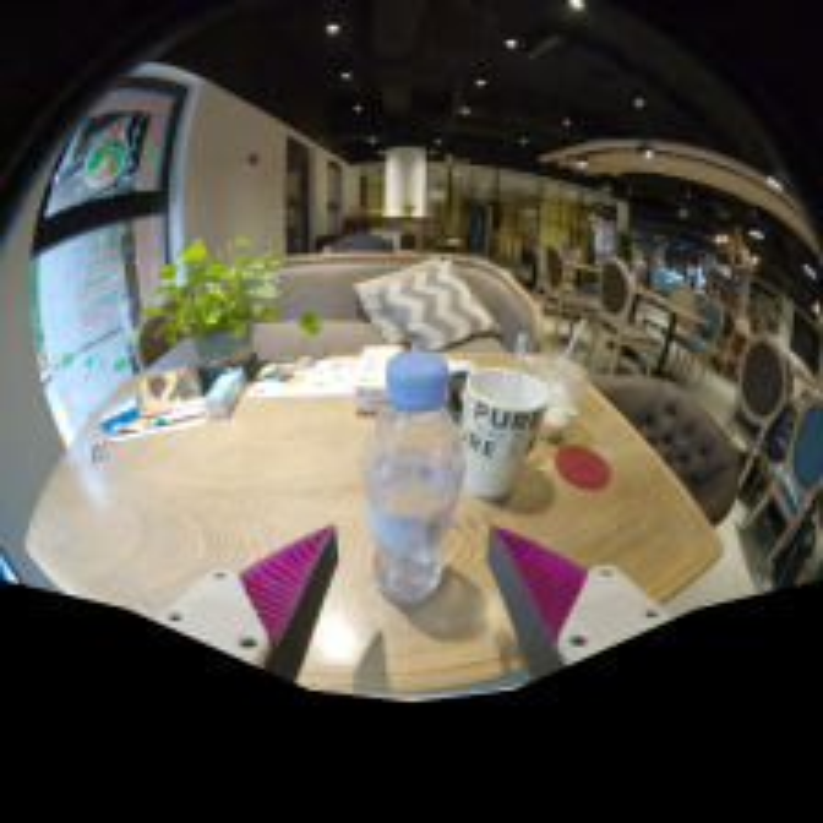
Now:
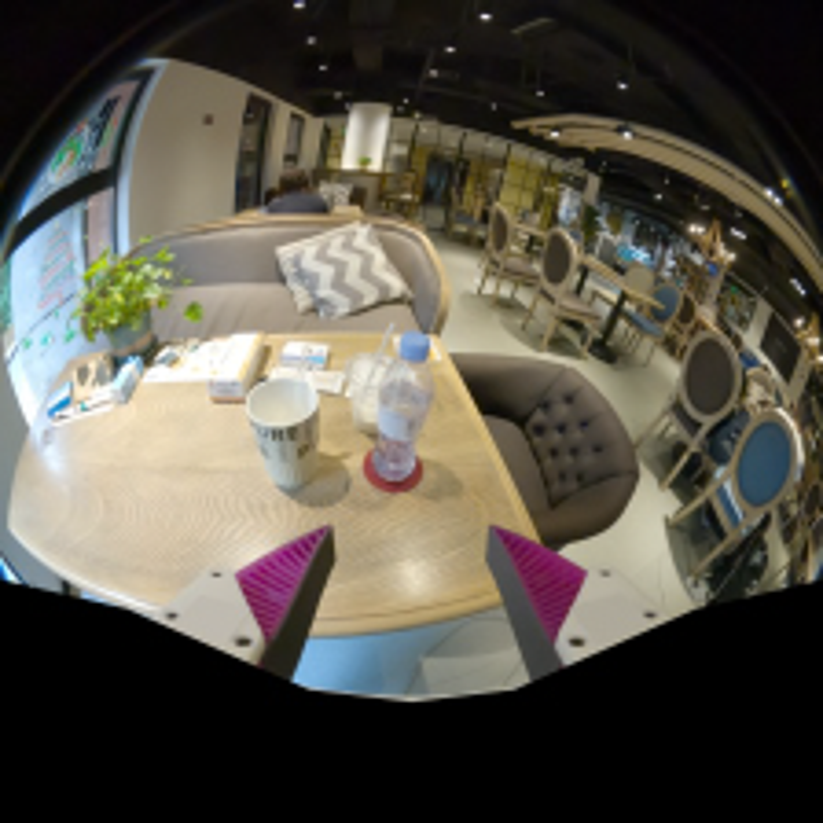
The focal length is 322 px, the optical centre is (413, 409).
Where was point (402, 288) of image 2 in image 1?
[490, 322]
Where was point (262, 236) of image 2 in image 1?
[338, 273]
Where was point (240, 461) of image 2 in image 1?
hidden
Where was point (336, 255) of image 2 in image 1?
[422, 289]
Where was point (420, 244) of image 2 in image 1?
[502, 279]
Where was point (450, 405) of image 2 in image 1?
[602, 413]
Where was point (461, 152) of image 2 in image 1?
[495, 193]
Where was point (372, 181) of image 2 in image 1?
[418, 228]
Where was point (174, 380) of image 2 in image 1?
[294, 394]
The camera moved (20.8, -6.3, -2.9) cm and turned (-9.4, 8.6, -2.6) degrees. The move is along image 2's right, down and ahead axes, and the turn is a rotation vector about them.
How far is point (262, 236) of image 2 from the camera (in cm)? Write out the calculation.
Match in image 1: (338, 273)
Lens distortion: too large to triangulate
Estimated depth ≈ 126.4 cm
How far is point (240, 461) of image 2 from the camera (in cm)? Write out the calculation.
Match in image 1: hidden, so can't triangulate
Estimated depth ≈ 42.9 cm
